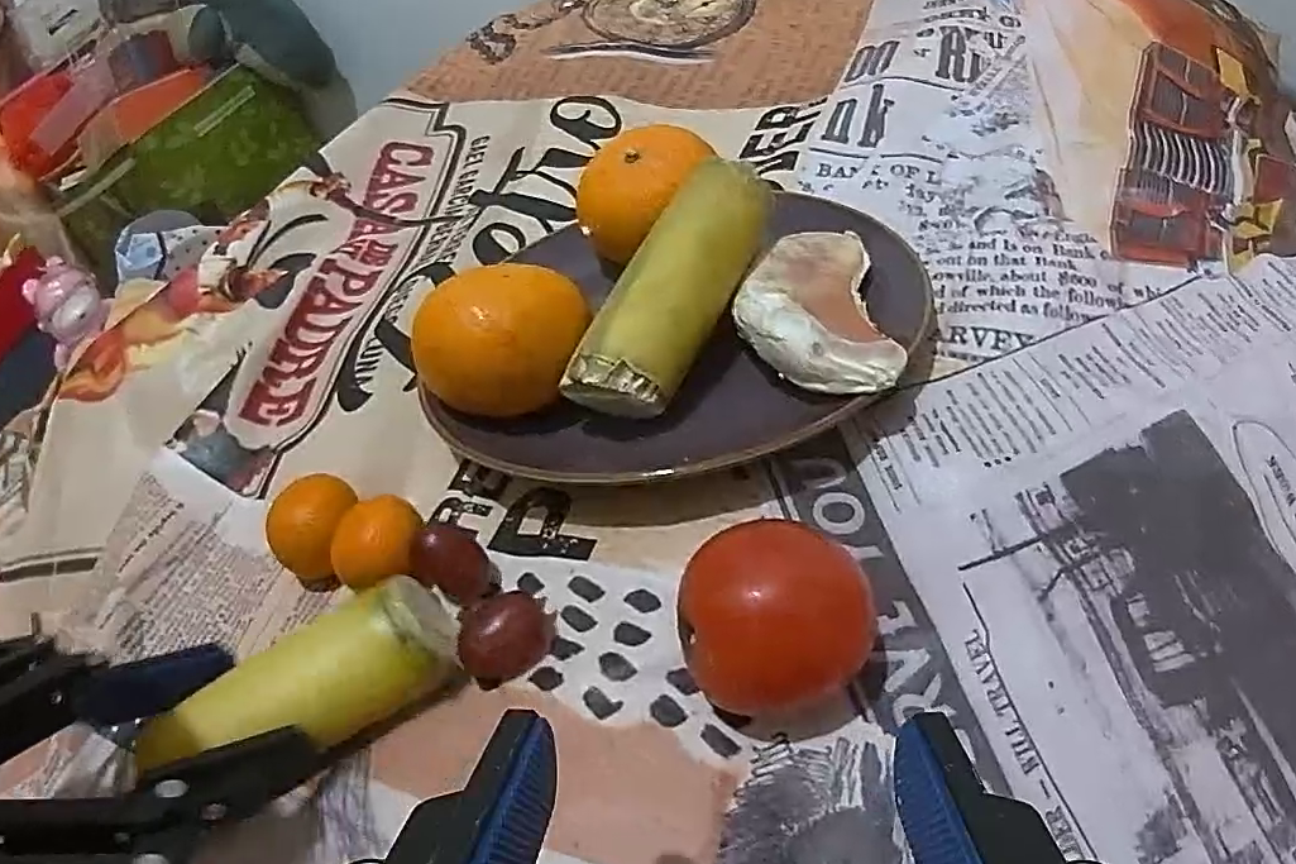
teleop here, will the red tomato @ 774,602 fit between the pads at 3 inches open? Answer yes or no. Yes
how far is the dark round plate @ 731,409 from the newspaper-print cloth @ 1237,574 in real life 6.7 inches
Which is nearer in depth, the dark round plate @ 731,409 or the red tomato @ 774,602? The red tomato
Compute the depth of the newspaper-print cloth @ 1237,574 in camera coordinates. 7.5 inches
